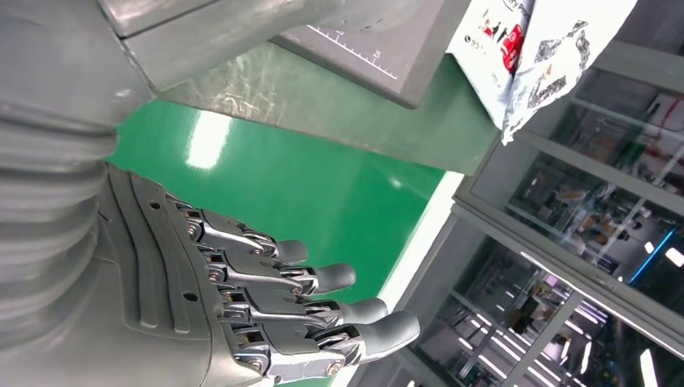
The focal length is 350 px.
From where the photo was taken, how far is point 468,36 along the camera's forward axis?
344 millimetres

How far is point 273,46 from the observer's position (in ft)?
0.830

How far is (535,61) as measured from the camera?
363 millimetres

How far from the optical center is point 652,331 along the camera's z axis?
1769mm

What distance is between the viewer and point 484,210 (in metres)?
2.273

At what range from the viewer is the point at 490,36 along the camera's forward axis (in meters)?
0.357
